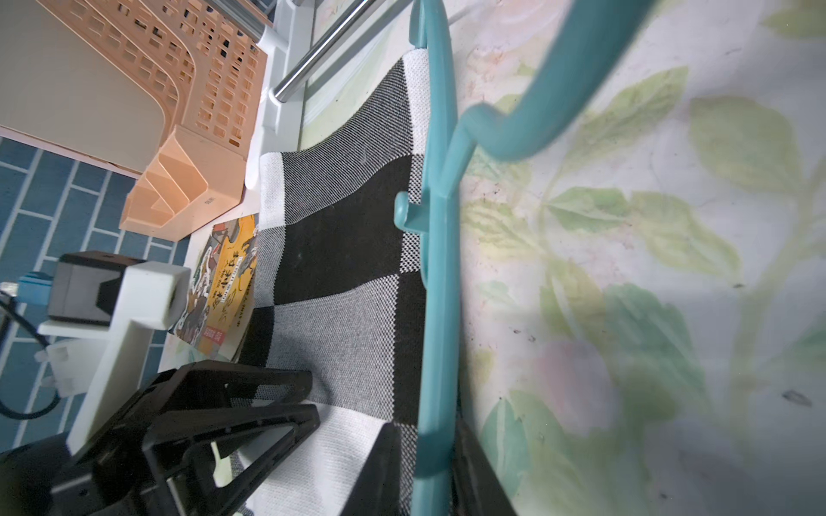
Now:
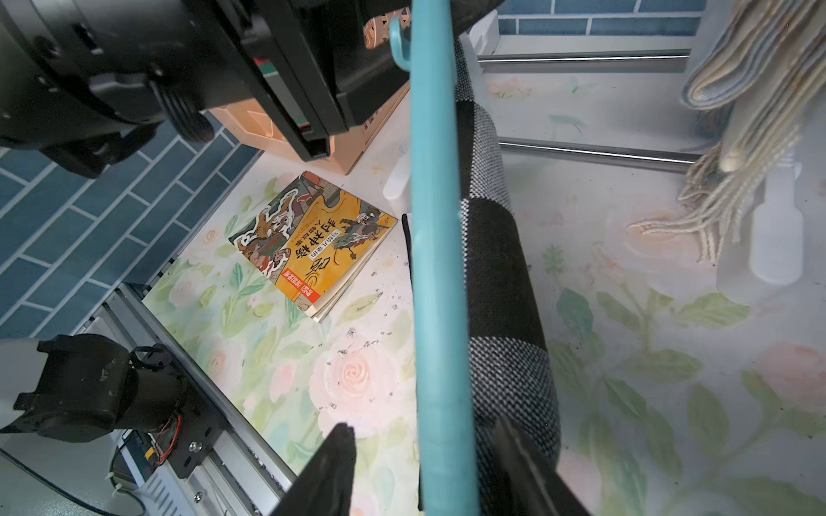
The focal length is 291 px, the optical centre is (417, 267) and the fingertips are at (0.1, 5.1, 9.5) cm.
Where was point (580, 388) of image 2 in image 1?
[520, 241]
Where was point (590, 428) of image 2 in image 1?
[556, 287]
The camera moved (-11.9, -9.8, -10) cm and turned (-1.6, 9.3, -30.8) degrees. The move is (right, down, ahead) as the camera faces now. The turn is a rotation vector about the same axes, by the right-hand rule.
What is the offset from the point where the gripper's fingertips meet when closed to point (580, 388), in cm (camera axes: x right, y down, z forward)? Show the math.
In image 1: (520, 241)
Lens distortion: small, but non-square pixels can throw off triangulation
Depth: about 26.7 cm
Right of the camera: about 15.0 cm
Down from the camera: about 10.3 cm
From the fingertips = (right, down, depth) - fingertips = (15.0, 10.3, 26.7) - (0.1, 5.1, 9.5) = (14.9, 5.2, 17.2) cm
Between the fingers? no
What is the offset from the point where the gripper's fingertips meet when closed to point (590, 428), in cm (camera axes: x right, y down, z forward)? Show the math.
In image 1: (556, 287)
Lens distortion: small
With the camera's turn undone = (556, 287) rotated by (1.6, -9.3, 30.8) degrees = (478, 331)
Disparity in x = 478 - 590 = -112 px
Pixels from centre = 478 - 417 = 61 px
Depth = (focal length * move right - pixels from centre * move ahead) / disparity = (291 * (-11.9) - 61 * (-10)) / (-112) = (-3462.9 - (-610)) / (-112) = -2852.9 / (-112) = 25.5 cm
Right of the camera: about 15.3 cm
Down from the camera: about 13.2 cm
From the fingertips = (right, down, depth) - fingertips = (15.3, 13.2, 25.5) - (0.1, 5.1, 9.5) = (15.2, 8.1, 16.0) cm
Between the fingers? no
